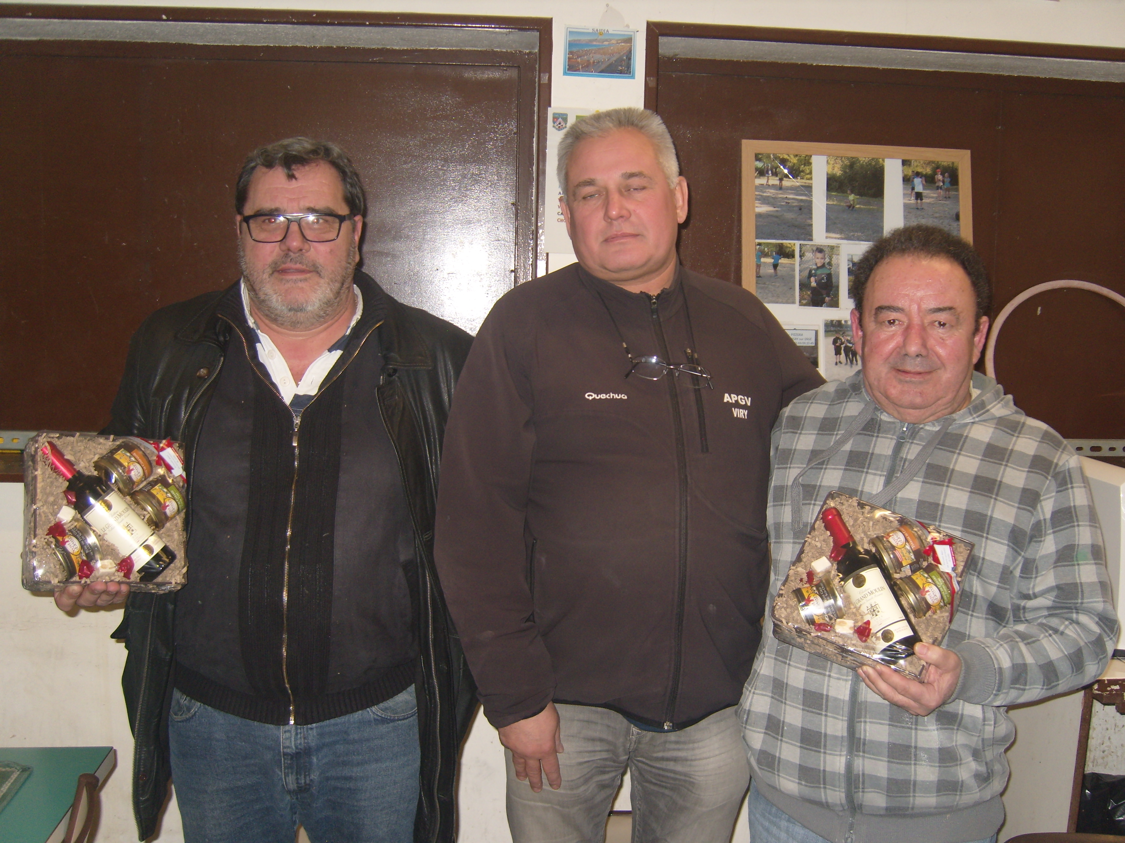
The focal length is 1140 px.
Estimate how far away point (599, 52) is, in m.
2.357
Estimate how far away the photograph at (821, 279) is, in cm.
249.0
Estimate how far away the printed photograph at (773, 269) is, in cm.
248.5
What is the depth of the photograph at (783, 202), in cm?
248.5
